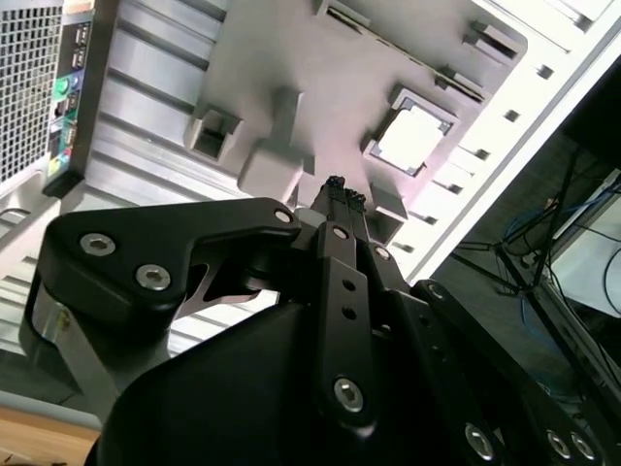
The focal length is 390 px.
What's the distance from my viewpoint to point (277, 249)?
10.8 cm from the camera.
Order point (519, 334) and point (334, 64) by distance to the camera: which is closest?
Point (334, 64), I think.
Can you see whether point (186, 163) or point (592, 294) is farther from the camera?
I think point (592, 294).
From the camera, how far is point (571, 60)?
It's about 30.6 cm away.
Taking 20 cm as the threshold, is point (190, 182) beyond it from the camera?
yes
